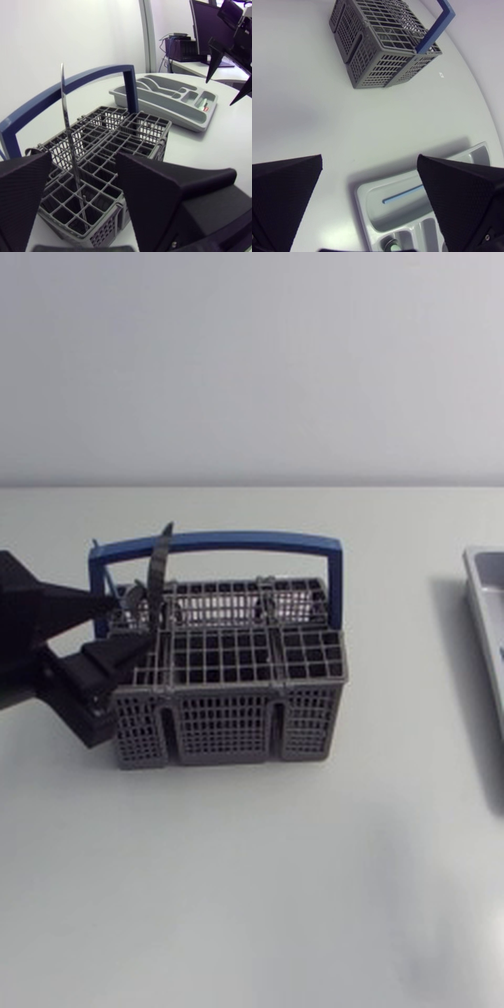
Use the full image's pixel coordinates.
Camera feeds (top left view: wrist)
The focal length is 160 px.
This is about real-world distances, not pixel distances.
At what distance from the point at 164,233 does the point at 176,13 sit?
90.42 inches

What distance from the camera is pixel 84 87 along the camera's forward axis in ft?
2.633

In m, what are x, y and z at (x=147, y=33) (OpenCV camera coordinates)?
(0.165, -0.562, 0.867)

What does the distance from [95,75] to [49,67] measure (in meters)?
0.594

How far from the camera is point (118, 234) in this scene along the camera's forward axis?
208 mm

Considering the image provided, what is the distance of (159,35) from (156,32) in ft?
0.242

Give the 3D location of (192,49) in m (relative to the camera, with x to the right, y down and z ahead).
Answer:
(0.641, -0.653, 1.234)

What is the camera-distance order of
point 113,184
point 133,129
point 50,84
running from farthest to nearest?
point 50,84 > point 133,129 > point 113,184

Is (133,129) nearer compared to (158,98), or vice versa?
(133,129)

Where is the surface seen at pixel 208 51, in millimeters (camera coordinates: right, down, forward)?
(722, -571, 1086)

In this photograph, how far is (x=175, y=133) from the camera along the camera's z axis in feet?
1.413

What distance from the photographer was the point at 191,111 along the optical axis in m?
0.477

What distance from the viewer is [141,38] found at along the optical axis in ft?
4.095

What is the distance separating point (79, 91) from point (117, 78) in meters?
0.268

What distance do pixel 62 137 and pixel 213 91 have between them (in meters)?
0.730

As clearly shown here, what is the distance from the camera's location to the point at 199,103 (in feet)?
1.805

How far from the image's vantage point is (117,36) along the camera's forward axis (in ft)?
3.197

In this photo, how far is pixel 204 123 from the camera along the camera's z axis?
0.405 m

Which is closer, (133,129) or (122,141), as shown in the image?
(122,141)

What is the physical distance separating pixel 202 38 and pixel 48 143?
130.7 cm

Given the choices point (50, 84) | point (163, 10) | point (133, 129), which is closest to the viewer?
point (133, 129)

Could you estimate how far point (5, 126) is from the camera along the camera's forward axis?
89 mm
